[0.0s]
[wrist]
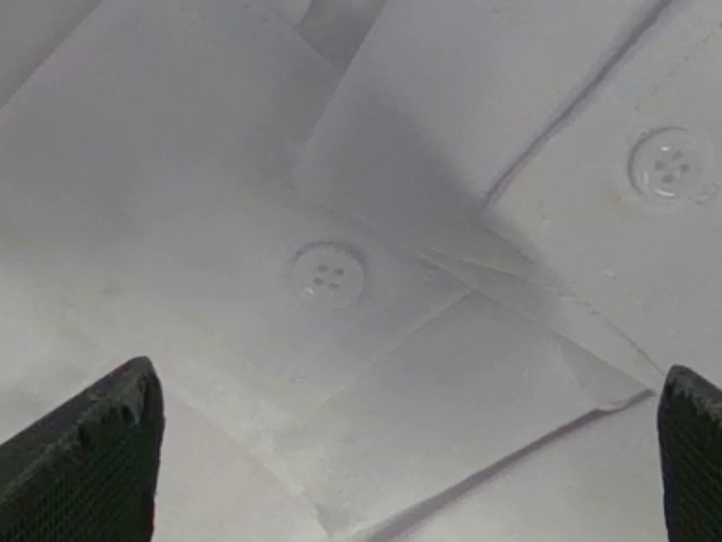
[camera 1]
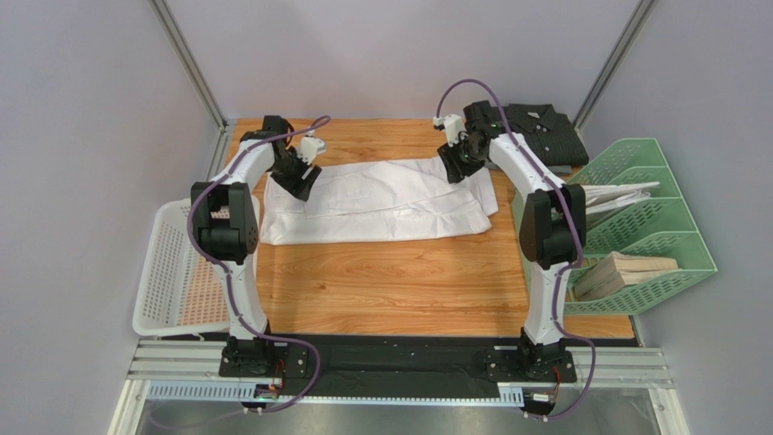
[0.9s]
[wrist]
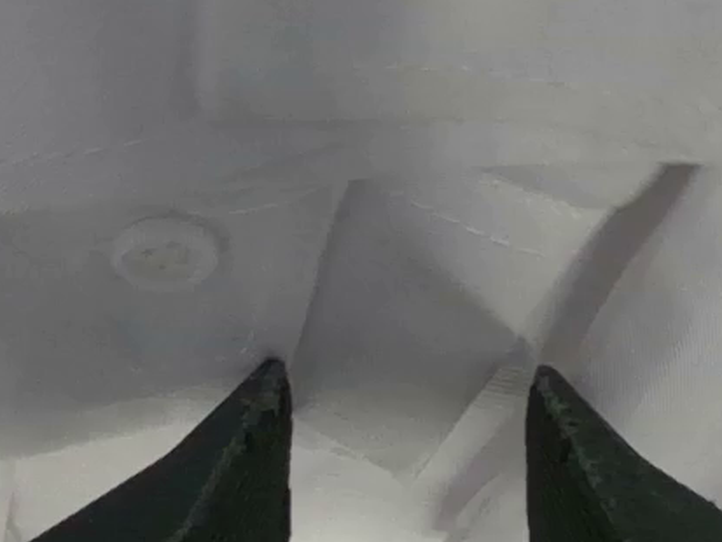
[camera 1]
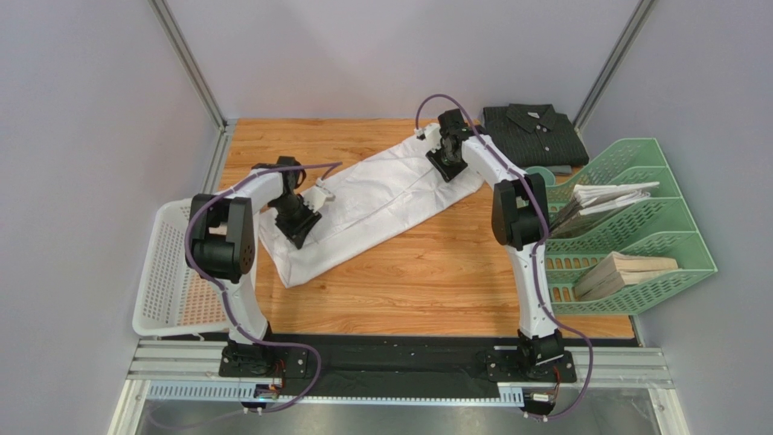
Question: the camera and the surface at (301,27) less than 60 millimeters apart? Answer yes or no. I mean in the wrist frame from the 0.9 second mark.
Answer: No.

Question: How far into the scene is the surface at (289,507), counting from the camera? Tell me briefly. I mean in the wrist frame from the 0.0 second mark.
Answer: The estimated depth of the surface at (289,507) from the camera is 209 millimeters.

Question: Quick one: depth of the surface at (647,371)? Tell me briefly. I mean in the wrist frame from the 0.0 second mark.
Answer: The surface at (647,371) lies at roughly 190 millimeters from the camera.

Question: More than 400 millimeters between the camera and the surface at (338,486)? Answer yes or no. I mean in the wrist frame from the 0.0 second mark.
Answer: No.

